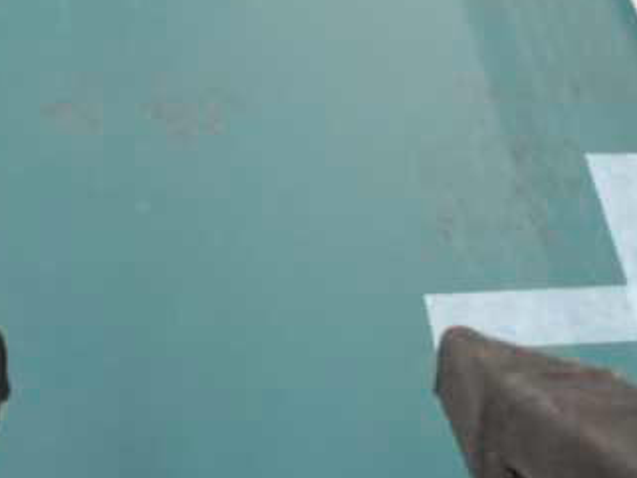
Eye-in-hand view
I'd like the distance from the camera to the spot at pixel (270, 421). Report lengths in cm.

around 29.9 cm

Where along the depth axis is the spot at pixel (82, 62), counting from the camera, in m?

around 0.375 m

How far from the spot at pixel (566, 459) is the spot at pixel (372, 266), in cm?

around 22.0 cm

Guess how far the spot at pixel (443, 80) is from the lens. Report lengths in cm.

around 39.0 cm

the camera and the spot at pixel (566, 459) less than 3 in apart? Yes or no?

no

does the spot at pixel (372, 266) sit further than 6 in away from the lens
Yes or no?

yes

